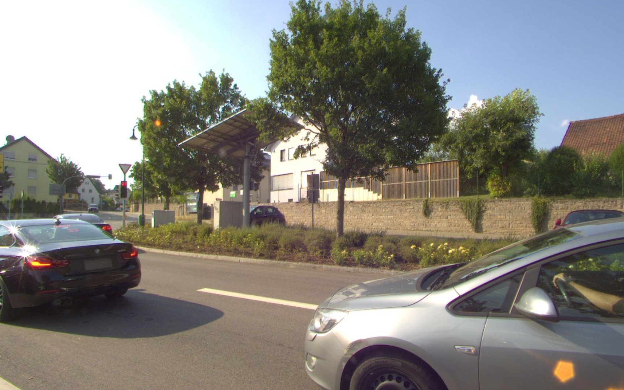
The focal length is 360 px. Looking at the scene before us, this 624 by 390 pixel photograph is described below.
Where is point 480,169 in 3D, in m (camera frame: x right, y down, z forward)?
(9.80, -1.43, 21.18)

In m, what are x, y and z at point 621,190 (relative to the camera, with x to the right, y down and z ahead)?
(15.45, -0.21, 18.33)

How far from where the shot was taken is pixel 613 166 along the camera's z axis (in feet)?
60.3

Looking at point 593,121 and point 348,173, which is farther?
point 593,121

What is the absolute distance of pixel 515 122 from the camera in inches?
837

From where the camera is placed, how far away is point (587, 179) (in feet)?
61.6

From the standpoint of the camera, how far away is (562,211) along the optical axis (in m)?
18.3

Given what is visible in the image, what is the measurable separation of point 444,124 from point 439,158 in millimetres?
18669

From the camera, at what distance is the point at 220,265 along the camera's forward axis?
1012cm

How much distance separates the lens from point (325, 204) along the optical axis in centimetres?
3068

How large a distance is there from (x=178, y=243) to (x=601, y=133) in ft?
130

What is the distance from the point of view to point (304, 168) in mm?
40124

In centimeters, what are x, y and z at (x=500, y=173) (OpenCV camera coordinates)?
(1143, -122, 2206)

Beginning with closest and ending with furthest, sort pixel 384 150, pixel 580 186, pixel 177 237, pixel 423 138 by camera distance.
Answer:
pixel 423 138
pixel 384 150
pixel 177 237
pixel 580 186

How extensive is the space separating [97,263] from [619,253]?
19.2ft

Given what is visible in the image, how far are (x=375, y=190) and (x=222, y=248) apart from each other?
20.2 m

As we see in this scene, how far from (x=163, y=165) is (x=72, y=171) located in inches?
1833

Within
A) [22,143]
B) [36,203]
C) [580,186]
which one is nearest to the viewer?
[580,186]

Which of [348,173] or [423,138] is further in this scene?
[348,173]

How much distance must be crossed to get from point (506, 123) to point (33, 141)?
69.4 m

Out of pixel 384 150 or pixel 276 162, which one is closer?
pixel 384 150

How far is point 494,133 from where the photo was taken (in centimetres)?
1930

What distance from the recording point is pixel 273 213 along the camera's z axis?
2244 cm
